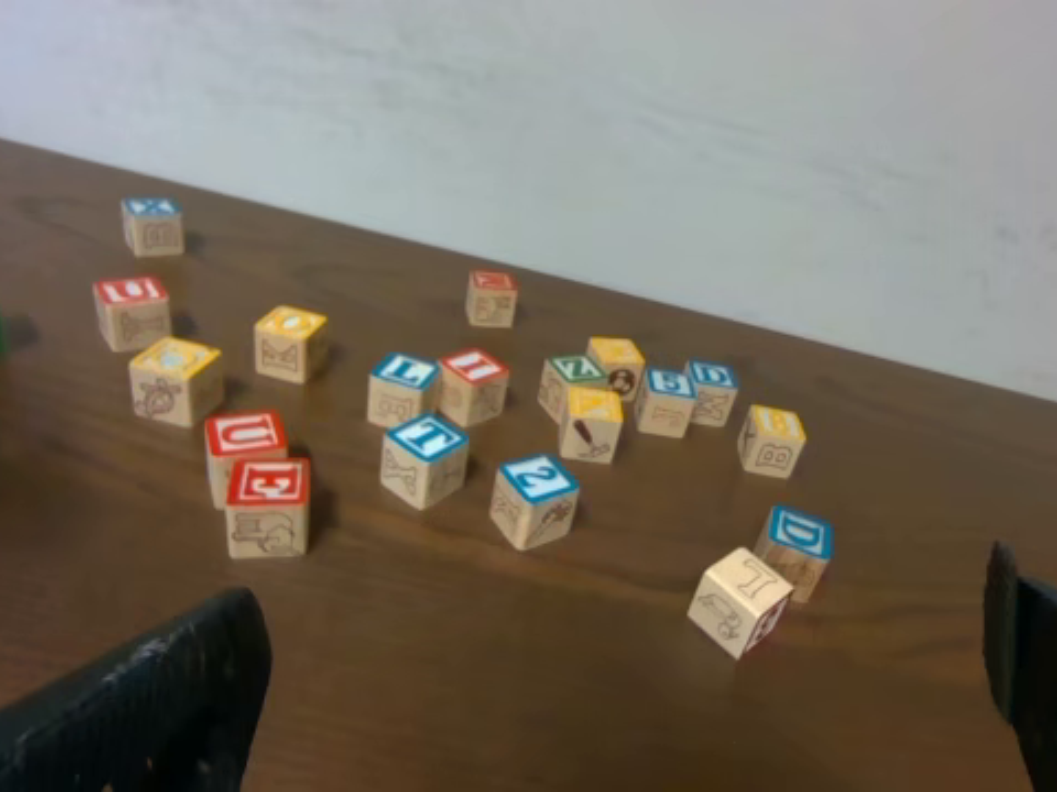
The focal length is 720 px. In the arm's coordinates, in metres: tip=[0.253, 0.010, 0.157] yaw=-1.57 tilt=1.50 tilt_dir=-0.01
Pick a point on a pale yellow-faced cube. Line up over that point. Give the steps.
Pale yellow-faced cube: pixel (291, 342)
Going straight down, the gripper lands: below the picture
Offset right in the picture ≈ -0.162 m
Offset up in the picture ≈ 0.288 m
Picture right, in the arm's axes = (cos(yaw), sin(yaw)) = (cos(-1.57), sin(-1.57)) = (0.001, -1.000)
Picture up, in the arm's axes = (-sin(yaw), cos(yaw)) = (1.000, 0.001)
Move = offset right * picture right + offset up * picture up = -0.162 * (0.001, -1.000) + 0.288 * (1.000, 0.001) = (0.288, 0.162) m
Target = tip + move = (0.253, 0.010) + (0.288, 0.162) = (0.541, 0.172) m
Length of the move = sqrt(0.288^2 + 0.162^2) = 0.330 m
Lined up already (within 0.02 m)? 0.330 >= 0.02, so no
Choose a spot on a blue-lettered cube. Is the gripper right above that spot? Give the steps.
Blue-lettered cube: pixel (423, 443)
Going straight down, the gripper lands: below the picture
Offset right in the picture ≈ -0.071 m
Offset up in the picture ≈ 0.217 m
Picture right, in the arm's axes = (cos(yaw), sin(yaw)) = (cos(-1.57), sin(-1.57)) = (0.001, -1.000)
Picture up, in the arm's axes = (-sin(yaw), cos(yaw)) = (1.000, 0.001)
Move = offset right * picture right + offset up * picture up = -0.071 * (0.001, -1.000) + 0.217 * (1.000, 0.001) = (0.217, 0.071) m
Target = tip + move = (0.253, 0.010) + (0.217, 0.071) = (0.470, 0.081) m
Length of the move = sqrt(0.217^2 + 0.071^2) = 0.228 m
Lined up (within 0.02 m)? 0.228 >= 0.02, so no
